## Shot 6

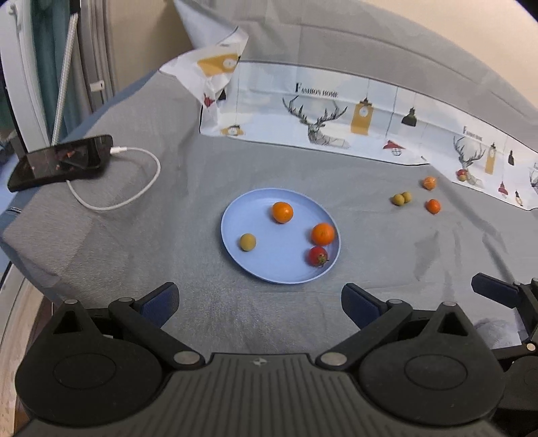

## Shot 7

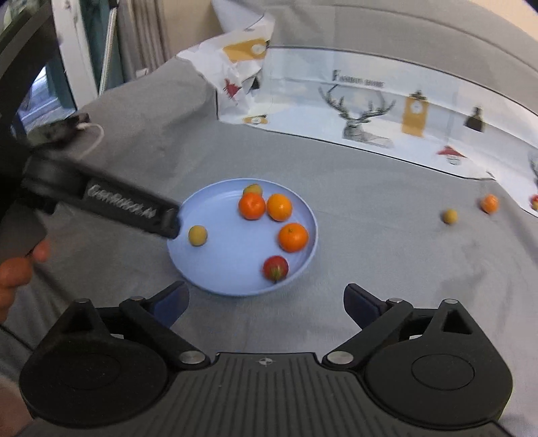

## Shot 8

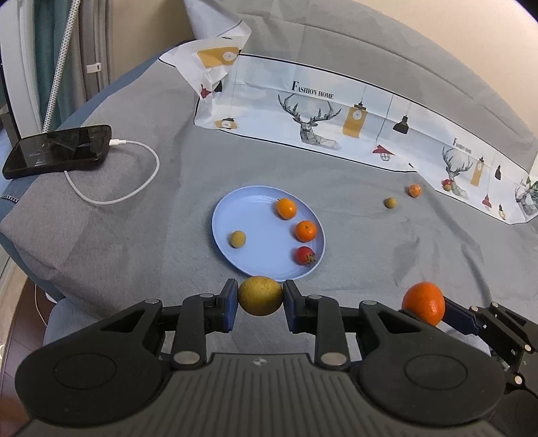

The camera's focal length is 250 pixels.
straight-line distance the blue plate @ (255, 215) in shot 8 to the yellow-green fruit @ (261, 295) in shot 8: 0.324 m
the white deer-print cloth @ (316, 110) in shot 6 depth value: 0.668 m
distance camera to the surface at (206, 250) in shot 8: 0.386 m
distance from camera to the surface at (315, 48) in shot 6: 0.550 m
